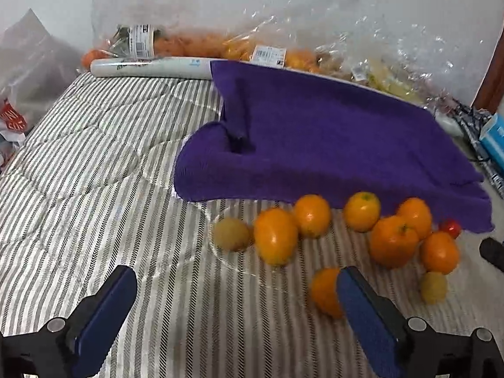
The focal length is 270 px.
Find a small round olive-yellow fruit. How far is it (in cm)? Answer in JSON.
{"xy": [231, 234], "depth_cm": 19.0}
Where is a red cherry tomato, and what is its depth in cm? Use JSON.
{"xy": [449, 226], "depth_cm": 21.7}
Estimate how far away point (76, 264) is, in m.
0.17
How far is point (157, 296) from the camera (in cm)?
16.8
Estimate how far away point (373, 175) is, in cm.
26.6
